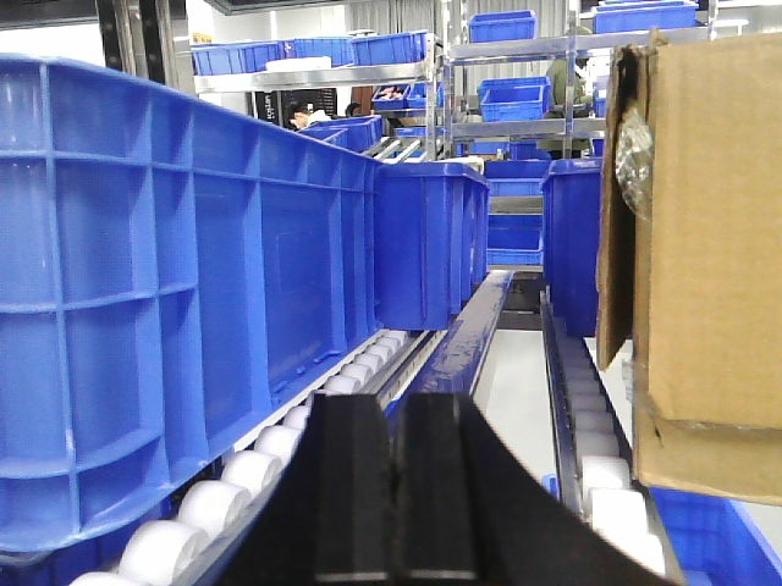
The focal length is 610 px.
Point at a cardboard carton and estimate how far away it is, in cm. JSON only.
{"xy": [715, 243], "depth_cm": 24.8}
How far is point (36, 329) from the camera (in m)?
0.22
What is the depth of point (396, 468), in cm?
8.7
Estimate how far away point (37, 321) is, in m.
0.22
